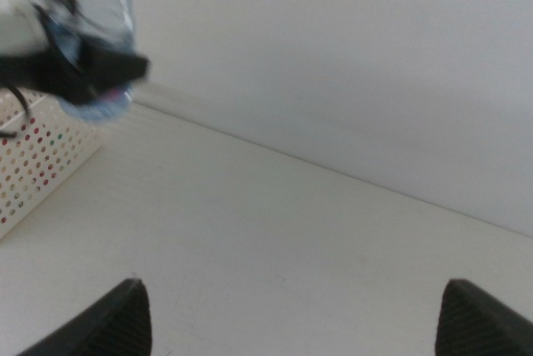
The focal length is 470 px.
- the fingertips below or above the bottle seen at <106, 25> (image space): below
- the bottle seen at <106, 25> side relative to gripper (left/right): left
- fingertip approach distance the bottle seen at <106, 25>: 29.6cm
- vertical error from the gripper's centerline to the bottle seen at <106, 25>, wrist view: 6.5cm up
